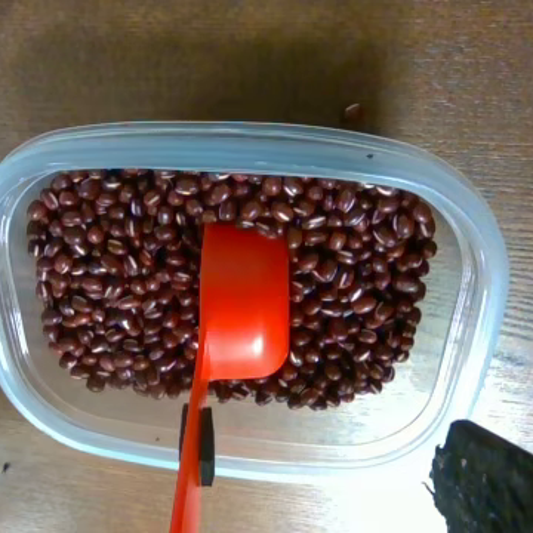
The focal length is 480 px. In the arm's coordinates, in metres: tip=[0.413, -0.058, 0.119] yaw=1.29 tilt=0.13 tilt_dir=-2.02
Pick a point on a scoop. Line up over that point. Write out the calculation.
Scoop: pixel (243, 268)
Going straight down, the gripper lands at: (241, 299)
Offset right in the picture ≈ -0.001 m
Offset up in the picture ≈ 0.007 m
Picture right, in the arm's axes = (cos(yaw), sin(yaw)) = (cos(1.29), sin(1.29)) = (0.277, 0.961)
Picture up, in the arm's axes = (-sin(yaw), cos(yaw)) = (-0.961, 0.277)
Move = offset right × picture right + offset up × picture up = -0.001 × (0.277, 0.961) + 0.007 × (-0.961, 0.277) = (-0.007, 0.001) m
Target = tip + move = (0.413, -0.058) + (-0.007, 0.001) = (0.406, -0.057) m
Length of the move = √((-0.007)² + 0.001²) = 0.007 m
Lined up before the move (within 0.02 m)? 0.007 < 0.02, so yes
